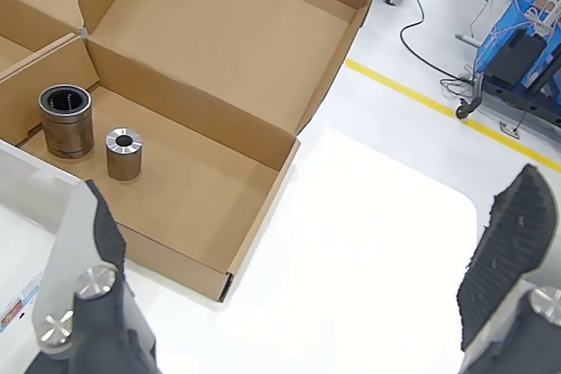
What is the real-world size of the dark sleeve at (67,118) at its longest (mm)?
84 mm
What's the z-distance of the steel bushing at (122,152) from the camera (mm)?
414 mm
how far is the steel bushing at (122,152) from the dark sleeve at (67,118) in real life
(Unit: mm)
65 mm
